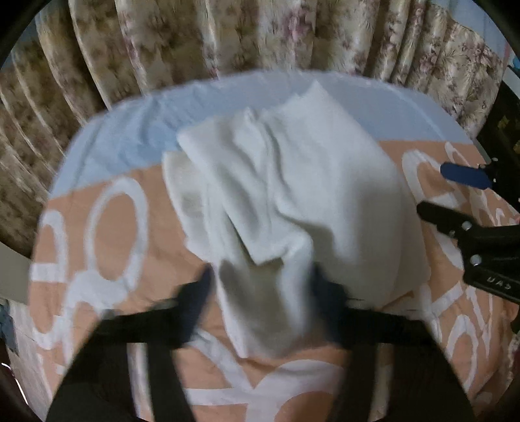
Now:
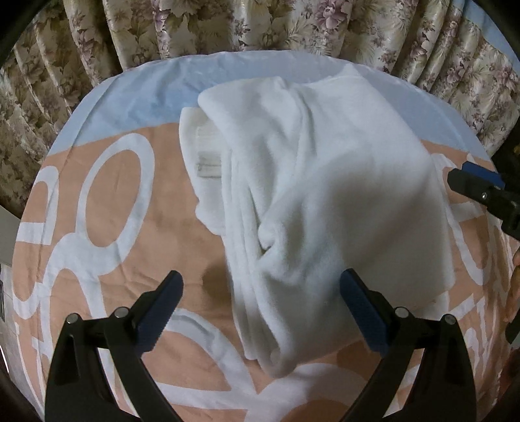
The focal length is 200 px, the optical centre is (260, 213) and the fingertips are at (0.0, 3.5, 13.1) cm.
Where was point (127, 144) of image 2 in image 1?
[121, 187]
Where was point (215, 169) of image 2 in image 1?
[198, 206]
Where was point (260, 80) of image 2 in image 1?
[231, 116]
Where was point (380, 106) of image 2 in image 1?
[342, 121]
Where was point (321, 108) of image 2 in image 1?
[287, 133]
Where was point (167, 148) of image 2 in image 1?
[155, 188]
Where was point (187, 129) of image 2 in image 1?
[169, 171]
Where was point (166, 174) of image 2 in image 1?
[158, 213]
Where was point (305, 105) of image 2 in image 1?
[271, 136]
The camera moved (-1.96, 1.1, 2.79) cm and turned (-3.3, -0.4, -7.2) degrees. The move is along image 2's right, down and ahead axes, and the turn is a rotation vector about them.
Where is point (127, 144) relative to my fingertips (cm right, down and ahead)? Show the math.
In image 1: (121, 187)
Lens distortion: too large to triangulate
Depth ≈ 18.0 cm
Right of the camera ≈ -15.0 cm
Down from the camera ≈ -7.7 cm
From the fingertips = (right, down, depth) − fingertips = (-15.0, -7.7, 18.0) − (0.0, 3.5, 13.1) = (-15.0, -11.2, 4.9) cm
Between the fingers? no
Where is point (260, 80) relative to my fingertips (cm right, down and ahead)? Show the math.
In image 1: (231, 116)
Lens distortion: too large to triangulate
Depth ≈ 16.3 cm
Right of the camera ≈ 0.0 cm
Down from the camera ≈ -12.9 cm
From the fingertips = (right, down, depth) − fingertips = (0.0, -12.9, 16.3) − (0.0, 3.5, 13.1) = (0.0, -16.4, 3.2) cm
Between the fingers? no
